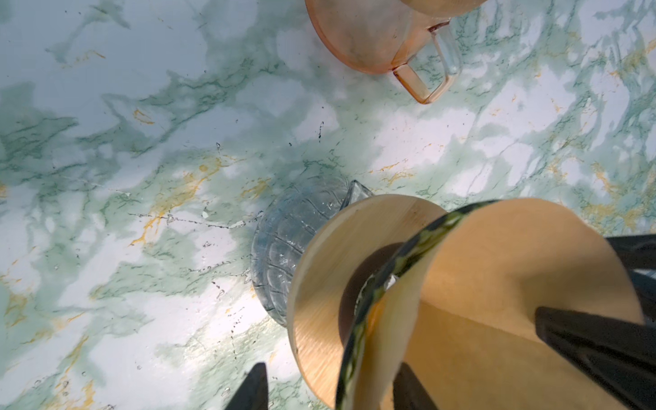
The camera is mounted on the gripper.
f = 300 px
**Would point [490, 92] be more than 48 centimetres from the camera in this shot? (yes/no)**
No

**Is it point [320, 42] or point [438, 25] that's closer to the camera?**
Point [438, 25]

**Along the viewing direction, how far away is point [432, 240] in centimetres?**
8.3 centimetres

**How far does the camera sit from point [149, 328] in centimetres?**
20.6 centimetres

**Where along the depth axis is point [5, 247], counting from the camera in centimetres?**
17.6 centimetres

**What distance separates point [191, 156] from the camera in centimetres?**
20.3 centimetres

**Between point [191, 156] and point [432, 240], how far is it in centimetres?**
17.4 centimetres

